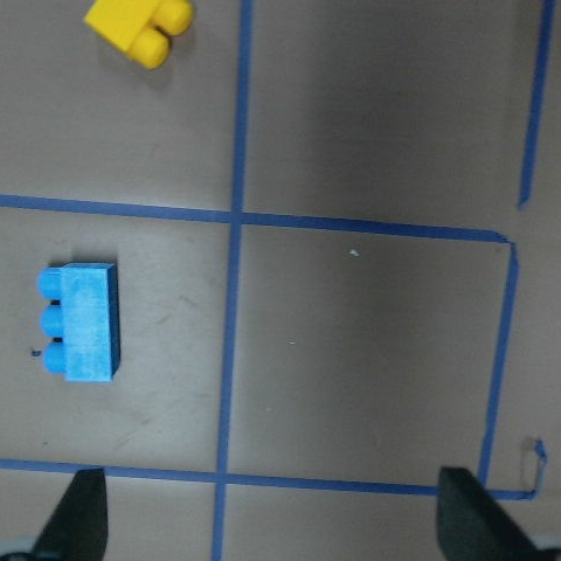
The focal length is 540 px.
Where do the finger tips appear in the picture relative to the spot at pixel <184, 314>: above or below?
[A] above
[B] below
B
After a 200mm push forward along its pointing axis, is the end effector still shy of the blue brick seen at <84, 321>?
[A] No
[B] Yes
B
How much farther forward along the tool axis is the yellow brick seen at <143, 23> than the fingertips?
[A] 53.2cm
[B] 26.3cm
B
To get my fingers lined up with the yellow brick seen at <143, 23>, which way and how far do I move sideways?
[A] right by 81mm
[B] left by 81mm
B
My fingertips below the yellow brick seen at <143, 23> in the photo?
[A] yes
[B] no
A
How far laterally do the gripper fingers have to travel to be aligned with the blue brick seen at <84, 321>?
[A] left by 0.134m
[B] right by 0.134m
A
